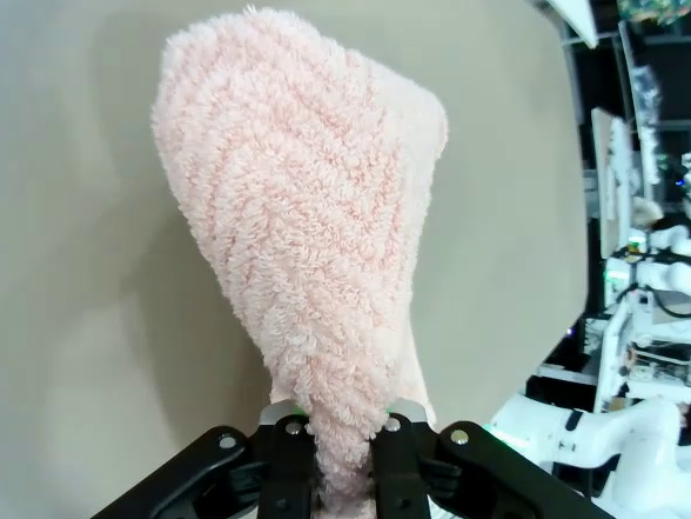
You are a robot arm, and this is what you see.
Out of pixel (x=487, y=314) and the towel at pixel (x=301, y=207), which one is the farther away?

pixel (x=487, y=314)

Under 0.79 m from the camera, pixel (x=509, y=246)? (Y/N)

Y

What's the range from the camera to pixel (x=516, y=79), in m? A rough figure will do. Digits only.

0.52

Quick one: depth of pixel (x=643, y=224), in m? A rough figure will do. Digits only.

2.44

